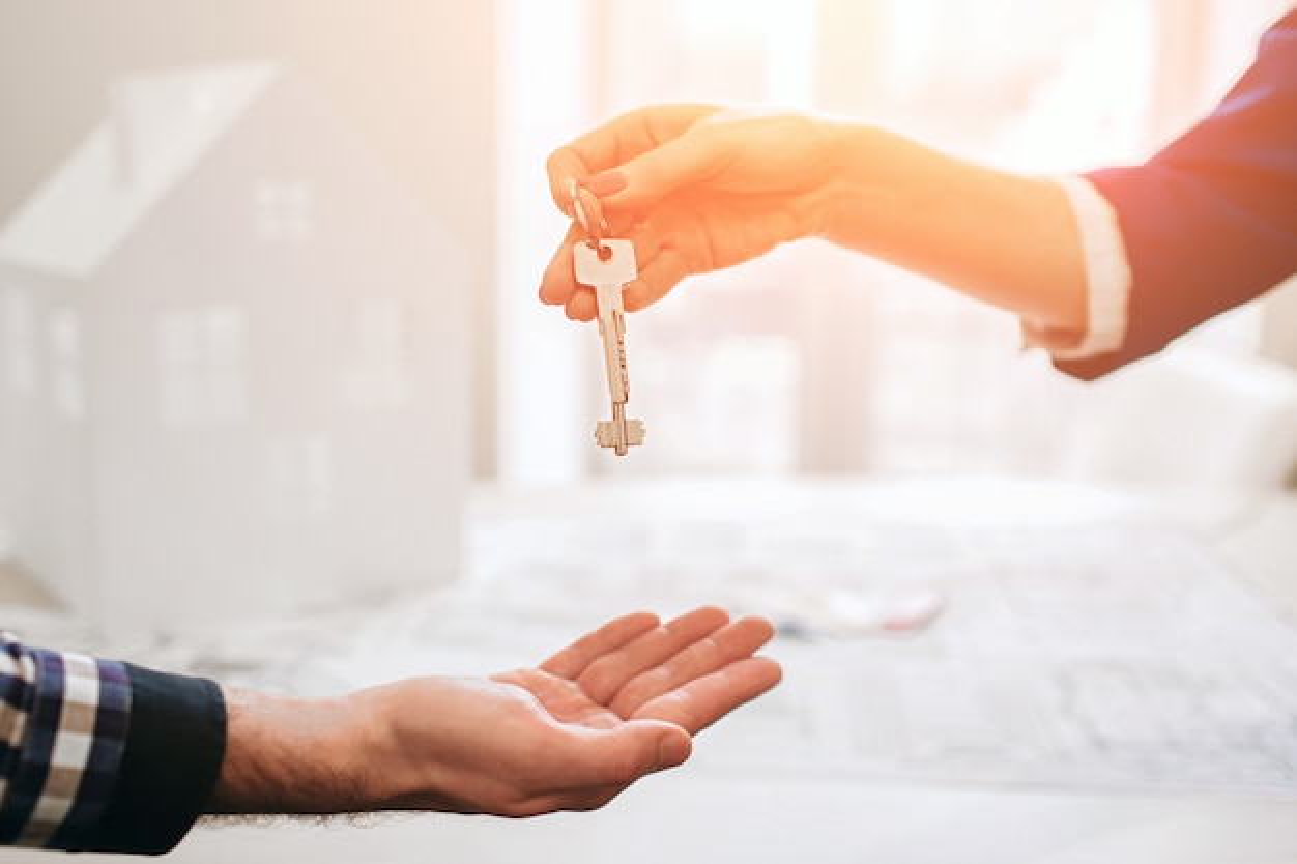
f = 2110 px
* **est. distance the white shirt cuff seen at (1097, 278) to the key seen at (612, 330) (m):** 0.261
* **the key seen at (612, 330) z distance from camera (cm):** 91.6
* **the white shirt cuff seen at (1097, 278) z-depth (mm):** 1027
